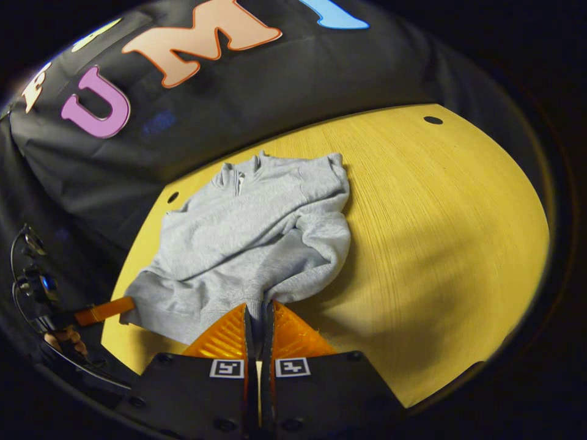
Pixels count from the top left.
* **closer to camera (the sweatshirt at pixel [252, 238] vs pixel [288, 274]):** Pixel [288, 274]
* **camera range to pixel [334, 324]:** 19 cm
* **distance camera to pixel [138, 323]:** 20 cm
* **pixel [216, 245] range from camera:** 29 cm
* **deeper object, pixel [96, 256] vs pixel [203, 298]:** Pixel [96, 256]
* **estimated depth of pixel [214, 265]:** 28 cm
